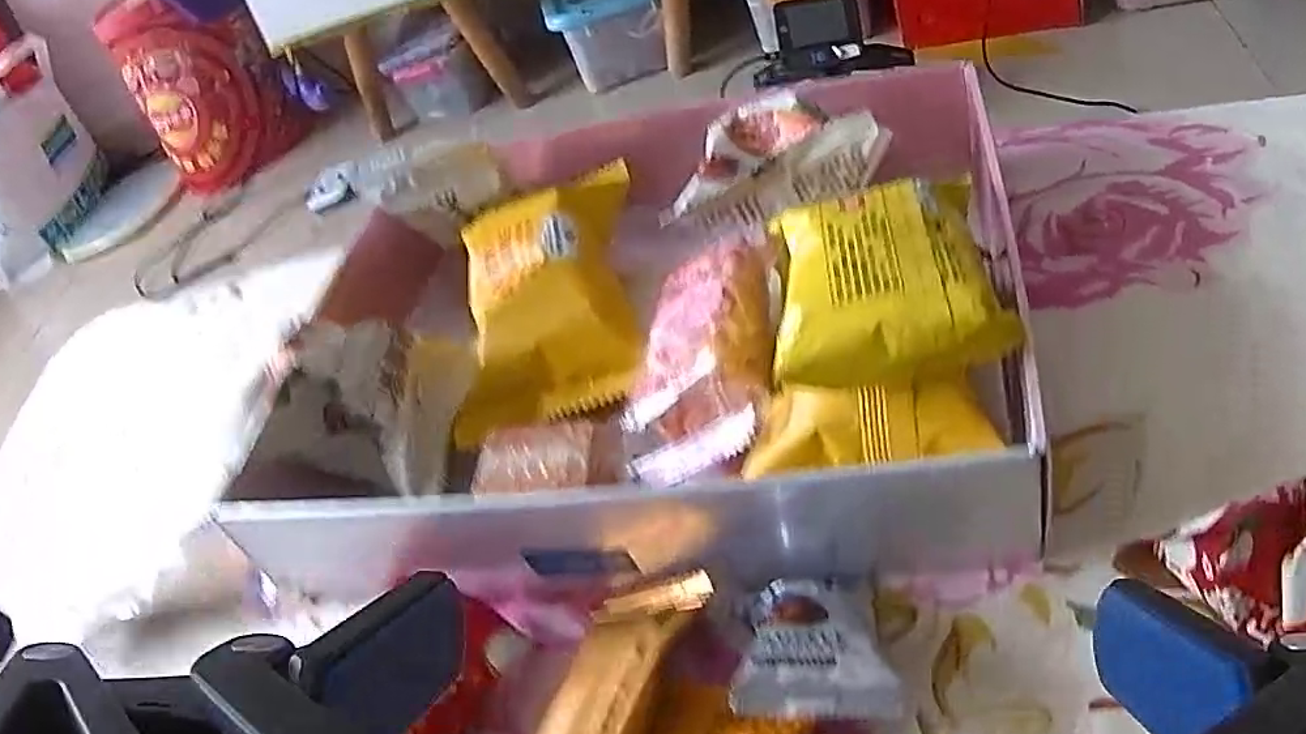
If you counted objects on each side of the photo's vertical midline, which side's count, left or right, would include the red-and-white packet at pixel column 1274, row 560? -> right
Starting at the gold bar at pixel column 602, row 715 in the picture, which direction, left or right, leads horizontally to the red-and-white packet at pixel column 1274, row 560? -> right
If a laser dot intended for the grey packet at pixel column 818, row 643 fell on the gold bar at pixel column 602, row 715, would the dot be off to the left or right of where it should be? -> left
